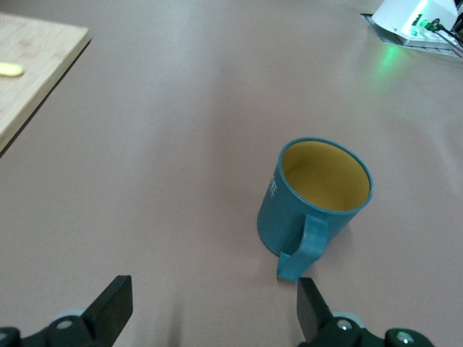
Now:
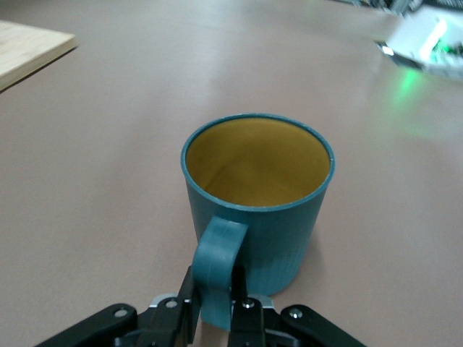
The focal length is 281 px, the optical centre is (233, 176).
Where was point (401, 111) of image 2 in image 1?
[387, 91]
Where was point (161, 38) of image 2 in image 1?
[164, 23]
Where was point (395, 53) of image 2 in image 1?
[379, 27]
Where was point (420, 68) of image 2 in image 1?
[401, 41]
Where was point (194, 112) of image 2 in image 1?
[216, 104]
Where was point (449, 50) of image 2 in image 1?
[427, 25]
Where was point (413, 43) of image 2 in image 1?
[397, 20]
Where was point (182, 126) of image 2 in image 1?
[210, 119]
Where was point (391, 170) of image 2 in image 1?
[380, 147]
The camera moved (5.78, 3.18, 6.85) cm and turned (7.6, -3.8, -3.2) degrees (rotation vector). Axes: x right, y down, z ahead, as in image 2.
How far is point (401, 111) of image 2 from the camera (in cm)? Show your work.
Match in image 1: (387, 91)
Lens distortion: small
Corrected for the turn = (387, 91) rotated by (-7.6, 3.8, 3.2) degrees = (411, 137)
Shift in y = 137 - 111 = 26 px
Pixels from centre = 137 - 176 = -39 px
Depth = (focal length * move down - pixels from centre * move ahead) / shift = (281 * 3.18 - (-39) * 6.85) / 26 = (893.58 - (-267.15)) / 26 = 1160.73 / 26 = 44.6 cm
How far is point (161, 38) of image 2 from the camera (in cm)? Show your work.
Match in image 1: (164, 23)
Lens distortion: small
Corrected for the turn = (164, 23) rotated by (-7.6, 3.8, 3.2) degrees = (194, 67)
Shift in x = 194 - 161 = 33 px
Pixels from centre = 194 - 233 = -39 px
Depth = (focal length * move right - pixels from centre * move ahead) / shift = (281 * 5.78 - (-39) * 6.85) / 33 = (1624.18 - (-267.15)) / 33 = 1891.33 / 33 = 57.3 cm
